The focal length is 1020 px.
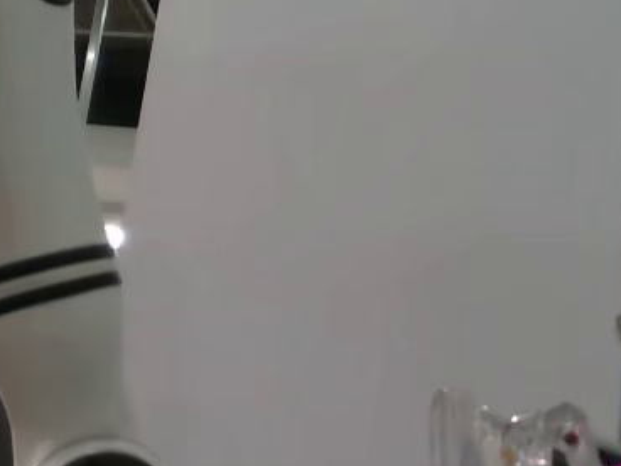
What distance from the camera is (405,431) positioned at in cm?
71.7

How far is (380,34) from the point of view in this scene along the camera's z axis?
0.775m

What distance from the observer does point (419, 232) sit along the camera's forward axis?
0.743 m

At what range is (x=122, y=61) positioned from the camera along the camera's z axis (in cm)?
356.8

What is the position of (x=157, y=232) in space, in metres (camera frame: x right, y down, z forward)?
(-0.114, -0.001, 0.760)

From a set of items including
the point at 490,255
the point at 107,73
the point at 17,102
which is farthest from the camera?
the point at 107,73

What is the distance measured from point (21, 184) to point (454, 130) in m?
0.422

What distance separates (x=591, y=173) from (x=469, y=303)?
0.420 ft

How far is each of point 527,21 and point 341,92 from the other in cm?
14.7

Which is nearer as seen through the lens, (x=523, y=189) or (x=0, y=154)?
(x=0, y=154)

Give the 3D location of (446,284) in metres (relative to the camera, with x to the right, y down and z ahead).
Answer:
(0.096, 0.036, 0.734)

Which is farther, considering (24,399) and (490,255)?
(490,255)

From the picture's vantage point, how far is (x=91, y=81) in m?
3.293

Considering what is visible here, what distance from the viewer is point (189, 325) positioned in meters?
0.744

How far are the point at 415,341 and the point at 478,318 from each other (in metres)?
0.047

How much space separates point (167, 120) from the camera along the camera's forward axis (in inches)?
30.62

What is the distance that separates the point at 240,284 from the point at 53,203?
34.6 cm

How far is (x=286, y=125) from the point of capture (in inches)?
30.23

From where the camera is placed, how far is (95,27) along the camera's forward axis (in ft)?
10.767

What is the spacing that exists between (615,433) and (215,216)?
314 mm

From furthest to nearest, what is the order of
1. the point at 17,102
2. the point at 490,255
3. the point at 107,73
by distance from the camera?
the point at 107,73
the point at 490,255
the point at 17,102

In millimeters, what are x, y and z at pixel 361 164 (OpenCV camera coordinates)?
(38, -51, 757)

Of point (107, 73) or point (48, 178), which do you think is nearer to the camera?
point (48, 178)
